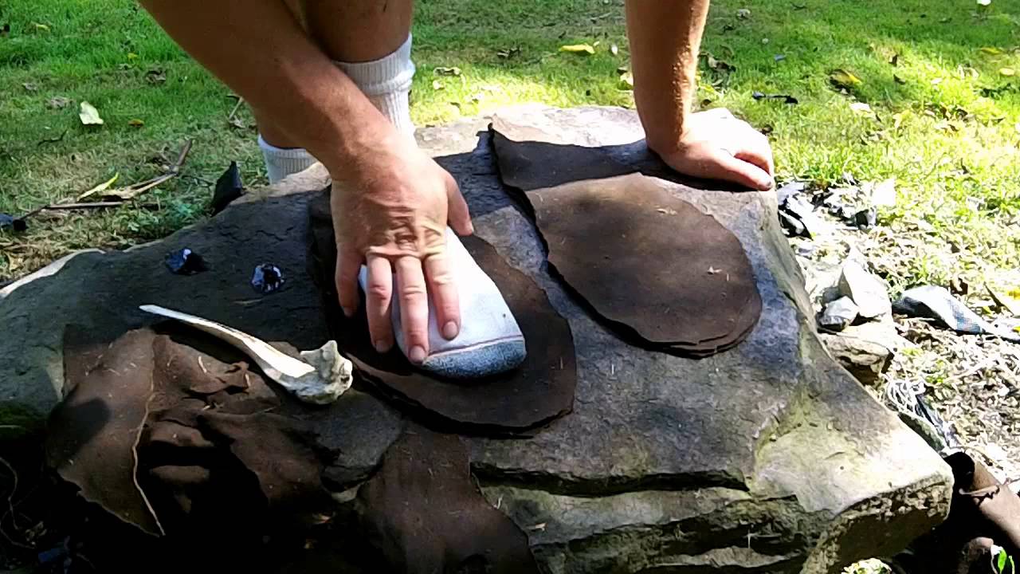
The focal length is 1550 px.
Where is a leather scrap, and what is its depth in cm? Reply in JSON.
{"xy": [182, 438], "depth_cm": 107.2}
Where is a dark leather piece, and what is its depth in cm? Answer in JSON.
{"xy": [634, 248], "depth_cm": 125.3}
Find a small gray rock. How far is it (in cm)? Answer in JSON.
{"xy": [858, 355], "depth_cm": 136.2}
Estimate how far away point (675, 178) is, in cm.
137.5
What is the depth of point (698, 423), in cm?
111.2
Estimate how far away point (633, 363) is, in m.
1.162
